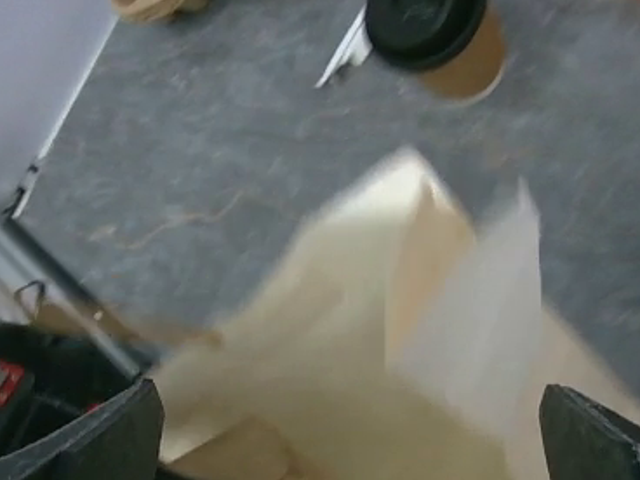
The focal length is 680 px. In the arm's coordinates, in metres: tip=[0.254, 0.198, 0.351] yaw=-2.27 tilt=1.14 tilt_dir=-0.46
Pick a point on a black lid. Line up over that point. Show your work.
Black lid: at (425, 2)
Going straight down, the gripper lands at: (593, 439)
Gap right in the image ≈ -0.065 m
Gap up in the image ≈ 0.273 m
Image right, in the arm's axes = (cos(yaw), sin(yaw)) = (cos(-2.27), sin(-2.27)) = (-0.644, -0.765)
Image up, in the arm's axes = (-sin(yaw), cos(yaw)) = (0.765, -0.644)
Move = gap right × image right + gap up × image up = -0.065 × (-0.644, -0.765) + 0.273 × (0.765, -0.644) = (0.251, -0.126) m
Target = tip + move = (0.254, 0.198) + (0.251, -0.126) = (0.505, 0.072) m
Length of the move = √(0.251² + (-0.126)²) = 0.281 m
Lined up before the move (within 0.02 m)? 0.281 ≥ 0.02, so no
